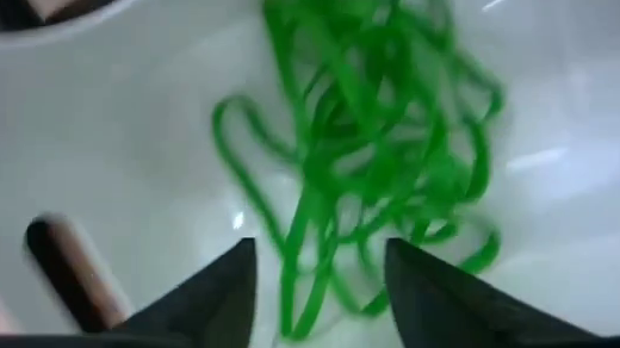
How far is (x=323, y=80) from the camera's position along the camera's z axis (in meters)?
0.141

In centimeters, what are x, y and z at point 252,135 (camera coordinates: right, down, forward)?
(-2.3, -1.5, 15.1)

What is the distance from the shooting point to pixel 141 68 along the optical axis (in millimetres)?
145

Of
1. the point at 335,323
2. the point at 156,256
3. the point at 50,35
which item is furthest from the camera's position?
the point at 335,323

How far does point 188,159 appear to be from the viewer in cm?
15.7

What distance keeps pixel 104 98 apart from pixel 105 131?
13 millimetres

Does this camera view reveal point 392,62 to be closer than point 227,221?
Yes

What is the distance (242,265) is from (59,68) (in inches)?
3.01

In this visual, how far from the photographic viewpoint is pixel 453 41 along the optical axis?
135 mm

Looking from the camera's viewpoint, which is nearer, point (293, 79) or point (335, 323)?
point (293, 79)

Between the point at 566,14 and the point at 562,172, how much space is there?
5.3 centimetres

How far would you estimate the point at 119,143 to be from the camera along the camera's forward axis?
5.88 inches

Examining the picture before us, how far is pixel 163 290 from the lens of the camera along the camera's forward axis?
14.9cm

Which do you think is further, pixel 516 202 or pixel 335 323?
pixel 335 323

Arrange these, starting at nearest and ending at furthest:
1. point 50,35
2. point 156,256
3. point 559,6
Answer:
point 50,35 → point 559,6 → point 156,256

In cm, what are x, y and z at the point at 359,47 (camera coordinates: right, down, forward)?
(1.7, -4.4, 13.6)

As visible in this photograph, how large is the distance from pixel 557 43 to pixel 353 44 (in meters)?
0.066

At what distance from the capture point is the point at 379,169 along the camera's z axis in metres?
0.143

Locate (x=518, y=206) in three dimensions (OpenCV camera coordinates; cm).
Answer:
(7.8, 1.2, 14.8)

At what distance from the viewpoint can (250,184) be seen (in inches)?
6.15

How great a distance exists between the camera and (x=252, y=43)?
14.2 centimetres

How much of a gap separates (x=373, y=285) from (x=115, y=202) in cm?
10.8

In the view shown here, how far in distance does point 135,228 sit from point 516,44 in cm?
15.1
